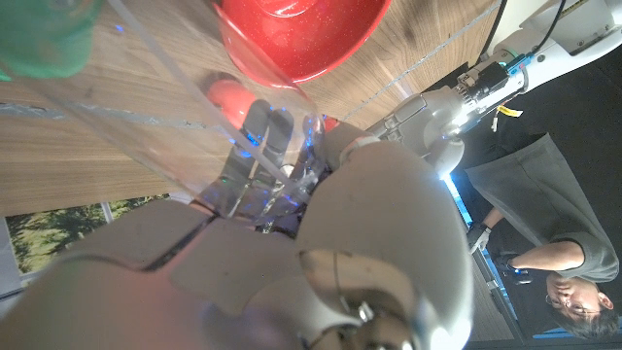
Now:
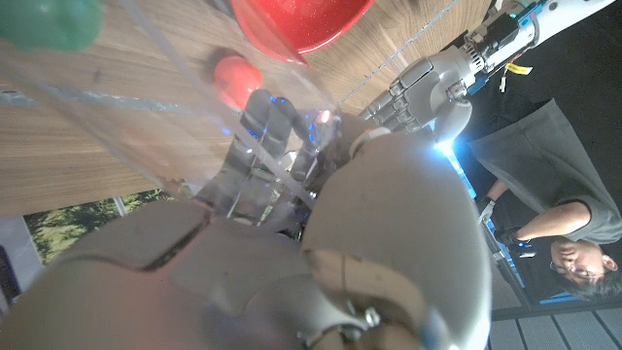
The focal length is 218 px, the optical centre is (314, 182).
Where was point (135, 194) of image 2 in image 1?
[124, 201]
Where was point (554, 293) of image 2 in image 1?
[548, 327]
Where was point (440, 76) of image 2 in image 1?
[434, 113]
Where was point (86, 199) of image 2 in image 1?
[73, 204]
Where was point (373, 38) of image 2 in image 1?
[370, 68]
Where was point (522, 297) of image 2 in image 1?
[514, 330]
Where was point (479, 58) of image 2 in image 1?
[471, 100]
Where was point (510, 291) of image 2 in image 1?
[503, 322]
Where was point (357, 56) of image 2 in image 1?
[353, 83]
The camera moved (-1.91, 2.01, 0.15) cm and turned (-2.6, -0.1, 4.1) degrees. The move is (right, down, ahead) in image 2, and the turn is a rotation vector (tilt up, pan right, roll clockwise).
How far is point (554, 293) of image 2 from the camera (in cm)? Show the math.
Same point in image 1: (548, 327)
Lens distortion: small, but non-square pixels can throw off triangulation
Depth by eye ≈ 150.3 cm
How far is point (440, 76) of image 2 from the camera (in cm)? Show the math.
Same point in image 1: (434, 113)
Lens distortion: small, but non-square pixels can throw off triangulation
Depth by eye ≈ 33.2 cm
